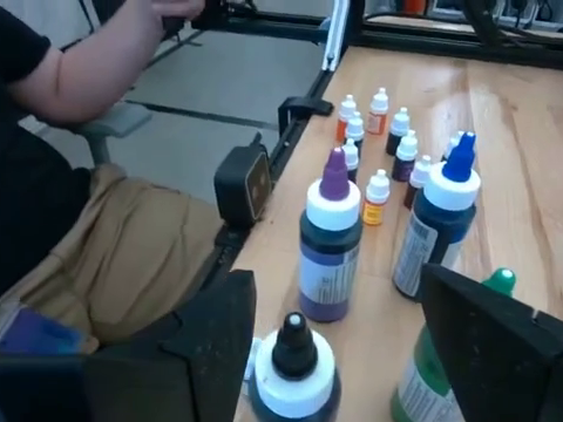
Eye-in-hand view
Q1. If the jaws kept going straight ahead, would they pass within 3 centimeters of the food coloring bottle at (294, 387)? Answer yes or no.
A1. No.

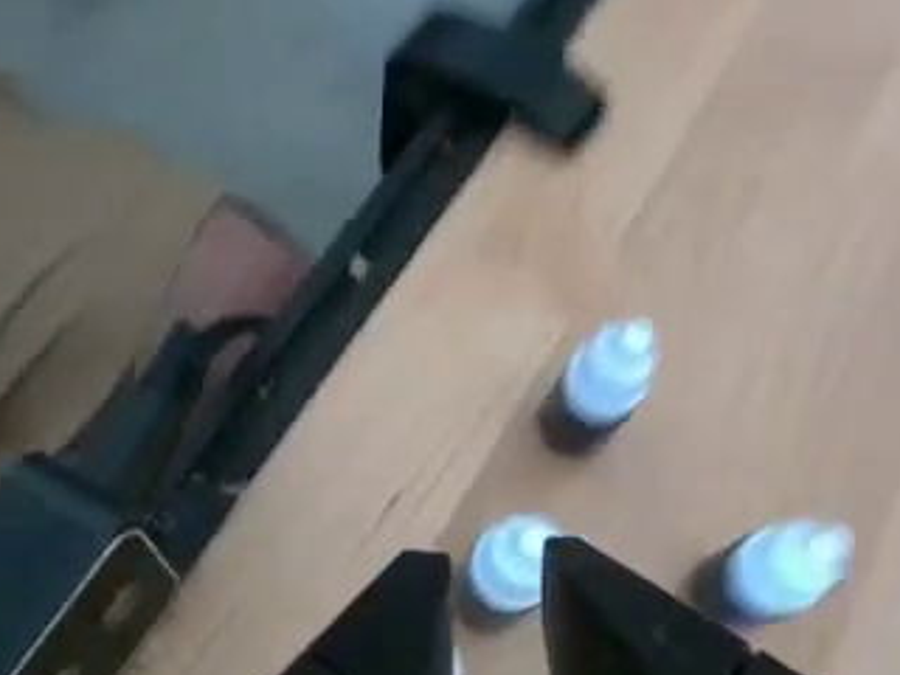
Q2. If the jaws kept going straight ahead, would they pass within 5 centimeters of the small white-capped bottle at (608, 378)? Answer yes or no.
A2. Yes.

